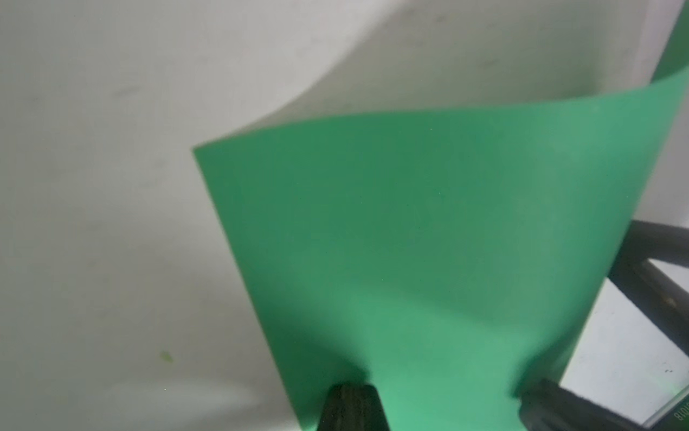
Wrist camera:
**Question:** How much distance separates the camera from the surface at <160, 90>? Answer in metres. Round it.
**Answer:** 0.05 metres.

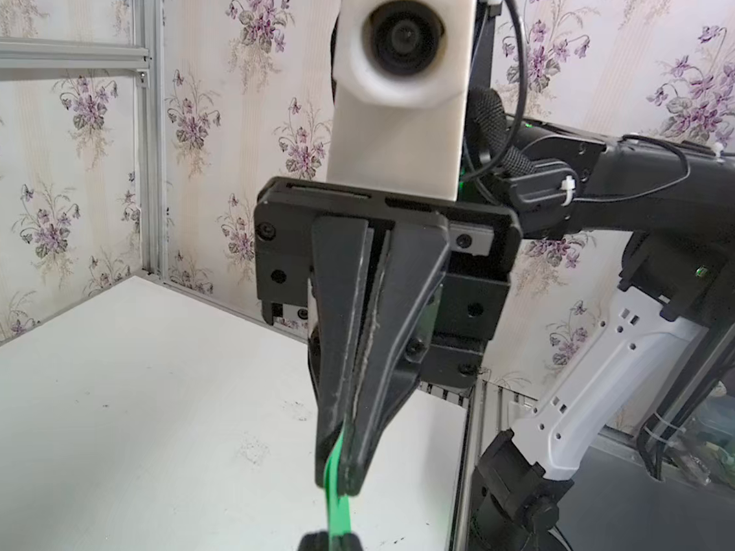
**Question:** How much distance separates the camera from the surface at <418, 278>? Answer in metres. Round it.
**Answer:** 0.15 metres.

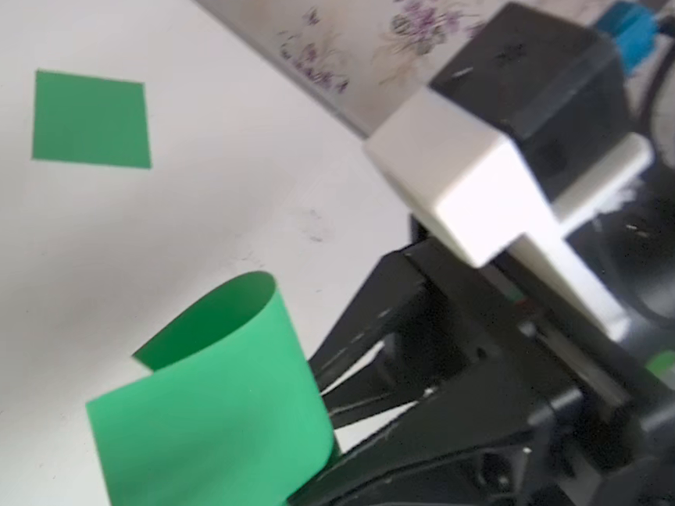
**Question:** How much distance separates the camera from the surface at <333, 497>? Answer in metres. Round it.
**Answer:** 0.17 metres.

